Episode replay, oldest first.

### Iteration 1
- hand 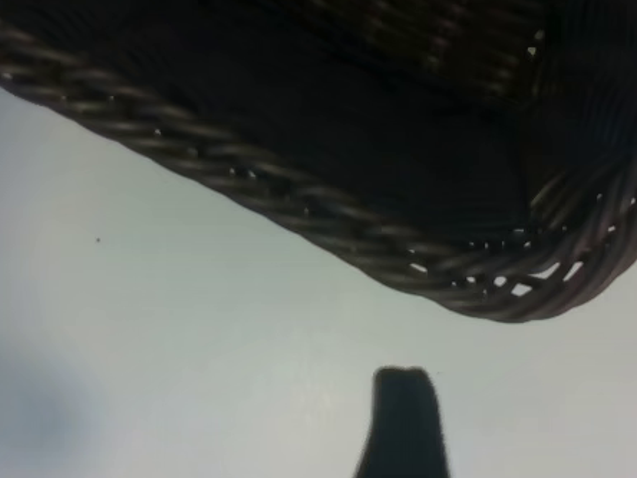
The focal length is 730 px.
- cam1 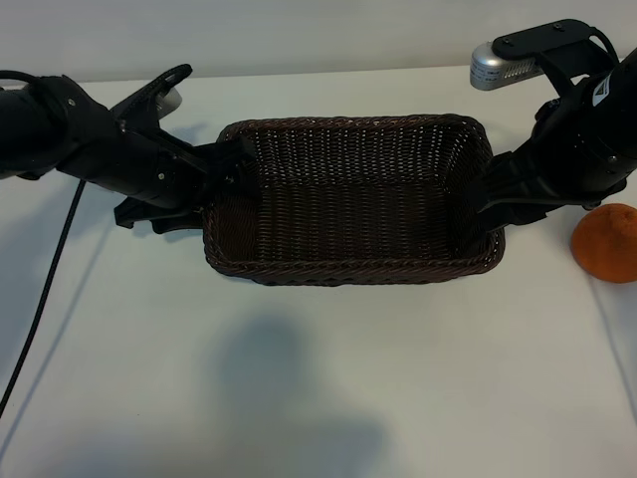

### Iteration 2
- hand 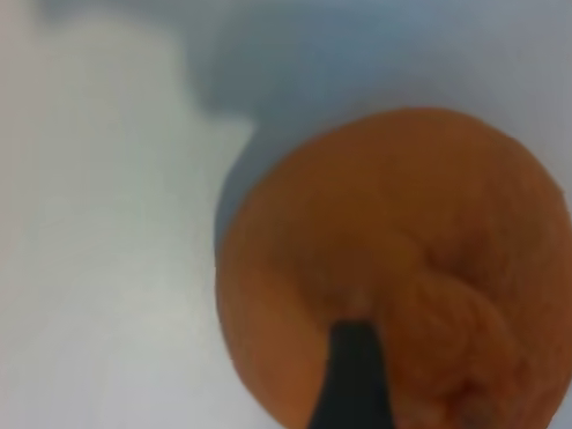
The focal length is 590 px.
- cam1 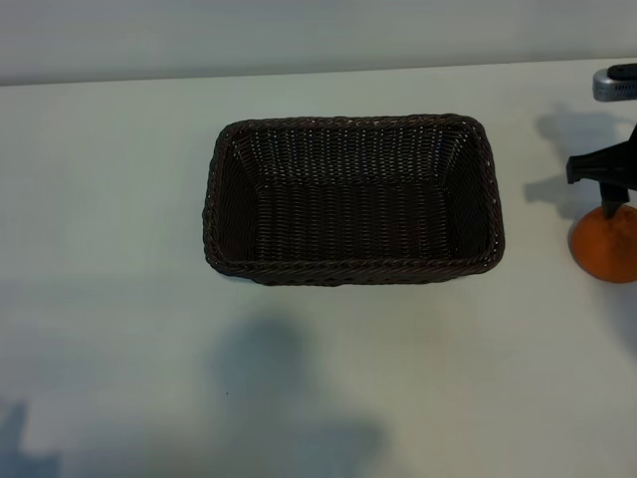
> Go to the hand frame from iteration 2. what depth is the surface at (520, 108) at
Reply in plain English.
7.8 inches, roughly.
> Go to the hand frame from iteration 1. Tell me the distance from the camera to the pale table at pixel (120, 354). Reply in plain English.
About 12.8 inches from the camera.
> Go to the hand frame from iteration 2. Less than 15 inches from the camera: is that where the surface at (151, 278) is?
yes
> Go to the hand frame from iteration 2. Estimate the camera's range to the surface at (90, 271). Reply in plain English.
That's 7.7 inches.
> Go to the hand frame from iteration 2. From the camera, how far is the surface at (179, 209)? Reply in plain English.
Roughly 7.6 inches.
